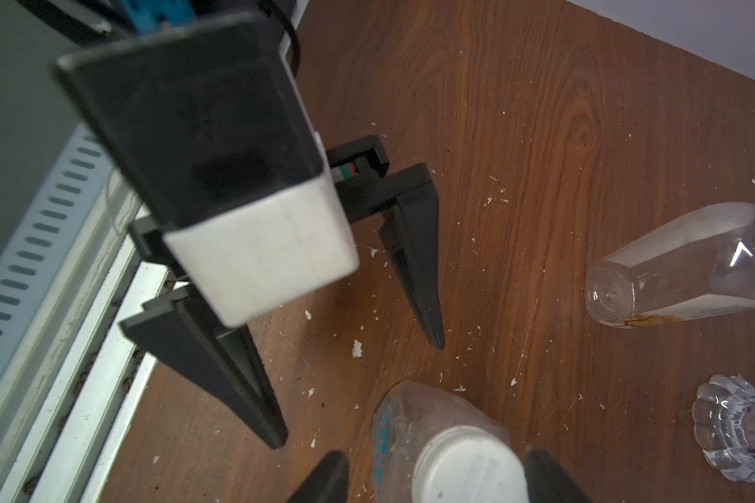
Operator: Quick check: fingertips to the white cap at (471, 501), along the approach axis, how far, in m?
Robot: 0.005
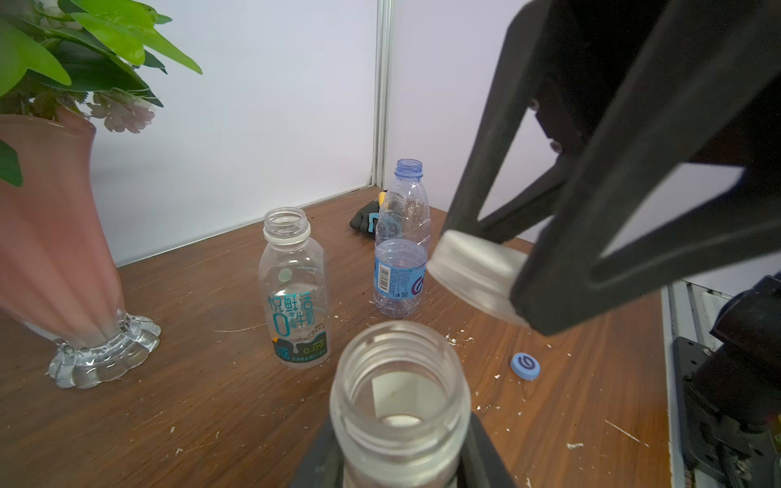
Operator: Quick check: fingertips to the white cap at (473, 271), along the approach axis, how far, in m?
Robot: 0.005
